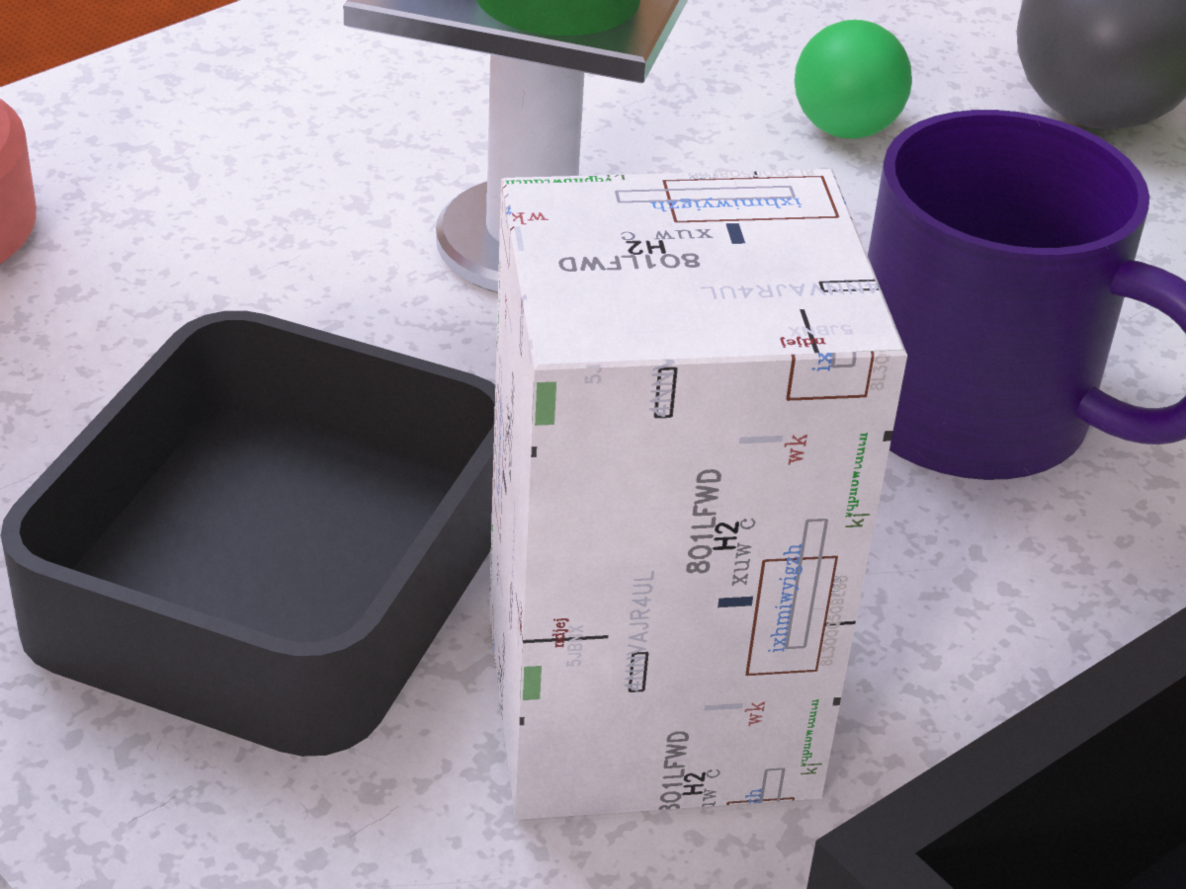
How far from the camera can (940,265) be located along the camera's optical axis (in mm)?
527

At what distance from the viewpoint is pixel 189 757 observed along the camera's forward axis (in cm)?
47.4

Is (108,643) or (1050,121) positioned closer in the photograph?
(108,643)

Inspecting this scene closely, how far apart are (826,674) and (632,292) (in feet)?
0.337

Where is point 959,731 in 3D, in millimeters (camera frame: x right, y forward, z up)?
(89, 493, -70)

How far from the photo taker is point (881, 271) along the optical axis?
1.803 ft

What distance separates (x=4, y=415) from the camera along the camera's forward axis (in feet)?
1.849

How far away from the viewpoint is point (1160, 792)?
1.433 feet

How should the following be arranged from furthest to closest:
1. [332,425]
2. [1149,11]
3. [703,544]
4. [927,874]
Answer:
[1149,11] > [332,425] > [703,544] > [927,874]

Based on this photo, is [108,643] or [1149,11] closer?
[108,643]

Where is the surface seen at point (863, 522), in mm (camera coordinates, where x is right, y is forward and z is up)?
(55, 416, -16)

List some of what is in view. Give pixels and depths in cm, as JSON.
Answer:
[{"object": "tray", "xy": [259, 530], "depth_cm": 52.9}]

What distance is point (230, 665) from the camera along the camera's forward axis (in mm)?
463

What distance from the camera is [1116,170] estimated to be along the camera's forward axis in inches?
21.84

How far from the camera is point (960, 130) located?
56.9 cm

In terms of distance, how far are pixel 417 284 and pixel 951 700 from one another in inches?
8.55

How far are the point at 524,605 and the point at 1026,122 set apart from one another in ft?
0.772

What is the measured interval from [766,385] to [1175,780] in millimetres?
135
